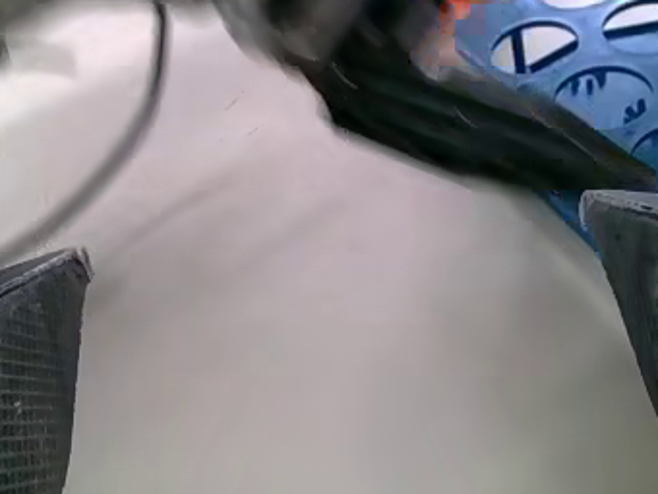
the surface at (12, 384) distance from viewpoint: 2.9 inches
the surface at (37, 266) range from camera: 3.4 inches
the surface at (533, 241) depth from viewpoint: 10.7 inches
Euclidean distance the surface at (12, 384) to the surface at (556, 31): 8.4 inches
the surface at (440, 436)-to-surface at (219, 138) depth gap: 4.6 inches
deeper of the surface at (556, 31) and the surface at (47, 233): the surface at (47, 233)
